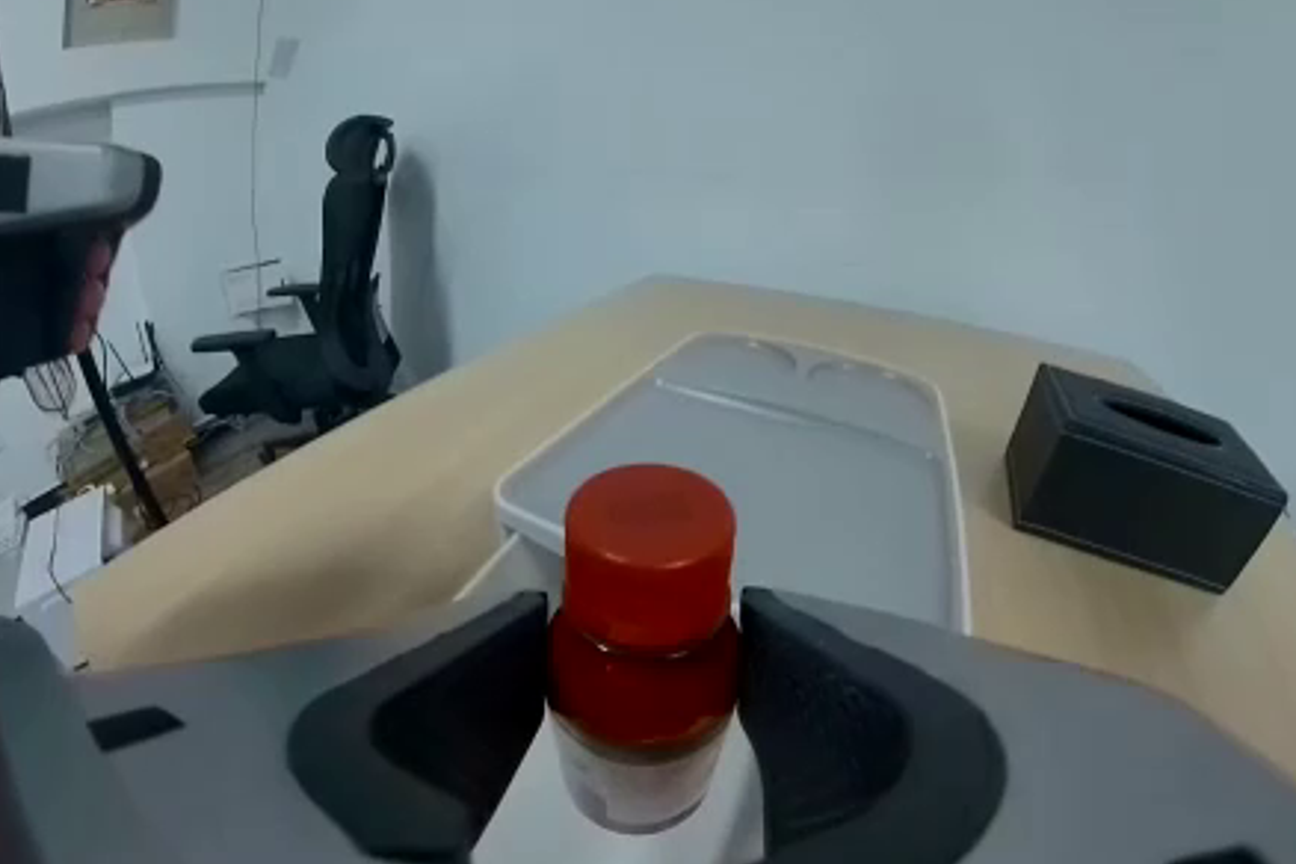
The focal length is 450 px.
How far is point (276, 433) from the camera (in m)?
1.566
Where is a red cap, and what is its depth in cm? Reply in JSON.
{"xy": [637, 602], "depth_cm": 7.2}
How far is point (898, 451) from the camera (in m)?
0.236
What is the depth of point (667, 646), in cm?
7.5
